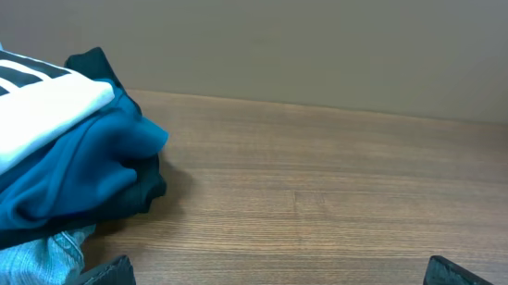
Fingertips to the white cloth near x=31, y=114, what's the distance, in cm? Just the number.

25

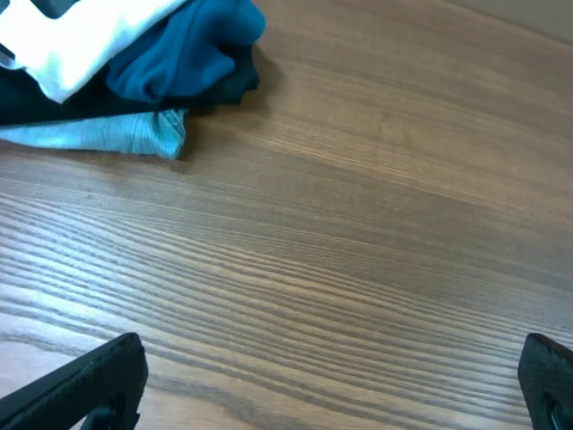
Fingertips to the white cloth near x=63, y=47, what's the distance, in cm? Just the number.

31

